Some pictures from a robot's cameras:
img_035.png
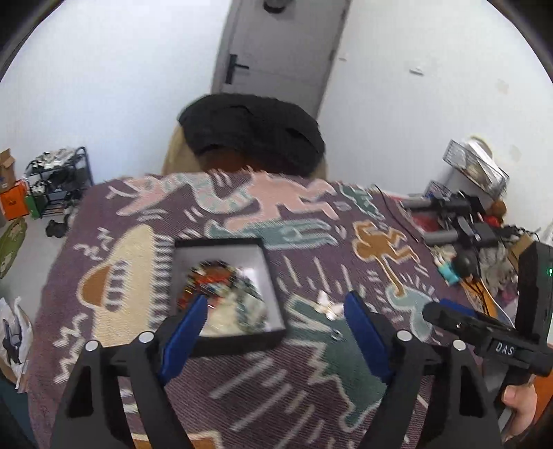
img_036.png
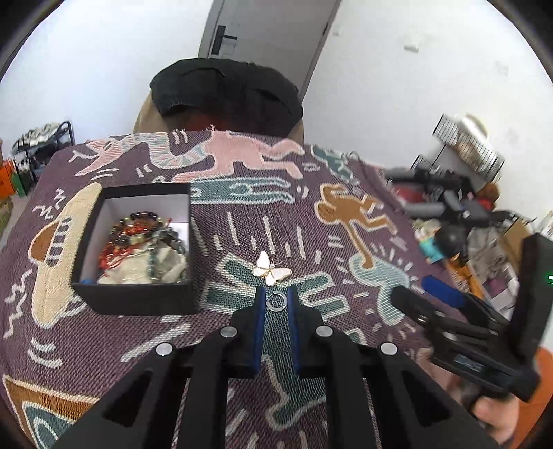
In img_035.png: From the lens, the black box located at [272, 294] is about 205 mm away.
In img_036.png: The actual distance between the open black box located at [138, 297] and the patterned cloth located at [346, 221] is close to 305 mm.
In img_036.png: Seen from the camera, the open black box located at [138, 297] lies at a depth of 130 mm.
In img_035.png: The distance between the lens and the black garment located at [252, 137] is 583 mm.
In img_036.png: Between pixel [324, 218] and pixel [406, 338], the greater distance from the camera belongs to pixel [324, 218].
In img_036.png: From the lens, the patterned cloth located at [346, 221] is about 333 mm away.
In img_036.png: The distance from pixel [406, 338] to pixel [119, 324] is 319 mm.
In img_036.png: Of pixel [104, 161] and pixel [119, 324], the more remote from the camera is pixel [104, 161].
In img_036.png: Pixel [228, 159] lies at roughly 361 mm from the camera.
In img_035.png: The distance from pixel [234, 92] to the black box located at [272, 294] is 1563 mm.
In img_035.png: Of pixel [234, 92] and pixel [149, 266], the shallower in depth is pixel [149, 266].
